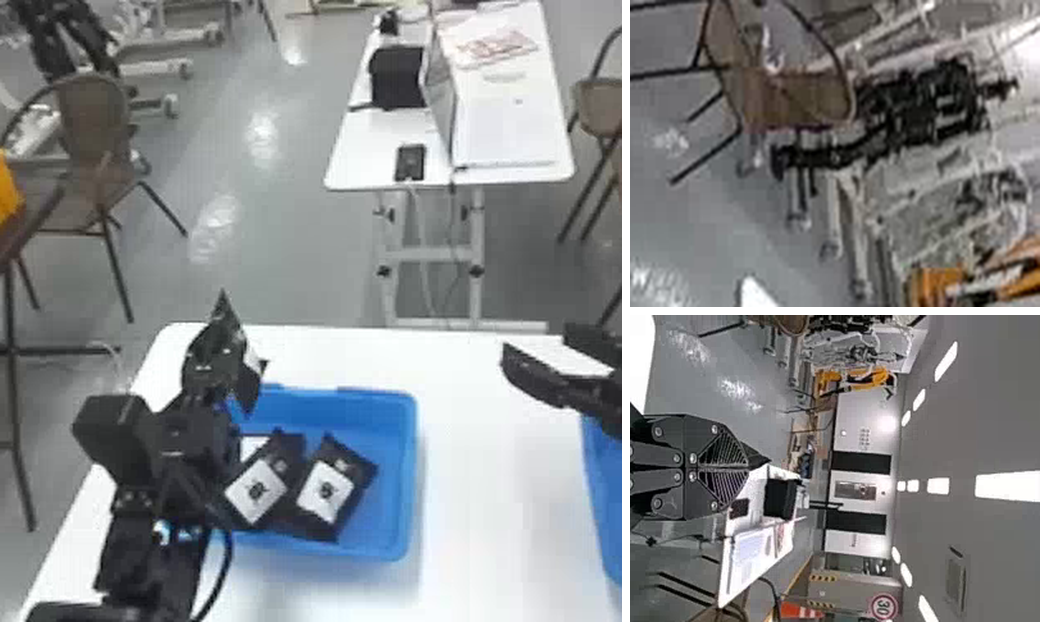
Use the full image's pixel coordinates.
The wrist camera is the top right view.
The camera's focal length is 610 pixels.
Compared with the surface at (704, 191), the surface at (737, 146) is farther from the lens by 0.46 metres.
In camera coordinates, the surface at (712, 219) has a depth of 2.63 metres.
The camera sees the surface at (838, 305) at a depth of 3.94 metres.
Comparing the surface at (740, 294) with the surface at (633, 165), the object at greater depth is the surface at (633, 165).
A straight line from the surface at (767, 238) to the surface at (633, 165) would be 1.17 metres long.
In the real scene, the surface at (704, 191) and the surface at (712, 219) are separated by 0.13 metres, point to point.
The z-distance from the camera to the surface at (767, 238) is 3.17 metres.
